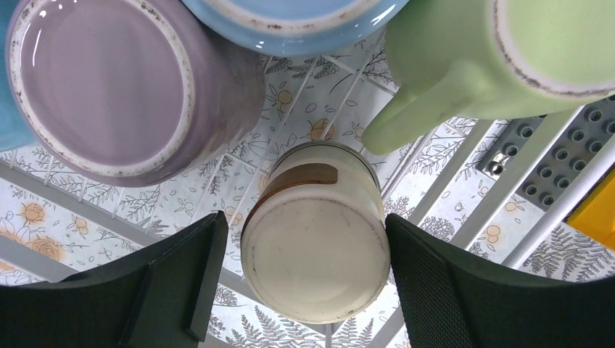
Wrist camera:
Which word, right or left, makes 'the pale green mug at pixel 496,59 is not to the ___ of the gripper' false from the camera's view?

right

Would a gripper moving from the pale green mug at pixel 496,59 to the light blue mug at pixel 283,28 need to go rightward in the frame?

no

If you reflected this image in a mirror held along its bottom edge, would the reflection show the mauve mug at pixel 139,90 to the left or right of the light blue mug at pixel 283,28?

left

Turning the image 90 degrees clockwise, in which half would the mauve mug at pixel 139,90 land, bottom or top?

top

